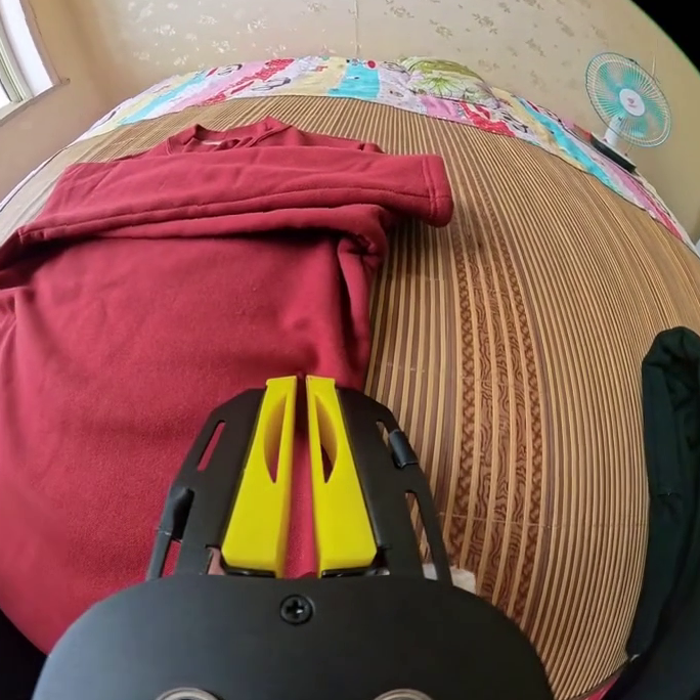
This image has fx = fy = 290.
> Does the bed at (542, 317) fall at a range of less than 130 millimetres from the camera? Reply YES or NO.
NO
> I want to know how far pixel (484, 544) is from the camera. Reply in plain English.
Roughly 145 millimetres from the viewpoint.
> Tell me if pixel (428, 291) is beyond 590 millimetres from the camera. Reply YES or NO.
NO
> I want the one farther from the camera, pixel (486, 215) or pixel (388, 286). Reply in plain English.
Pixel (486, 215) is further away.
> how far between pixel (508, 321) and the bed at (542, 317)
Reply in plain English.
~47 millimetres
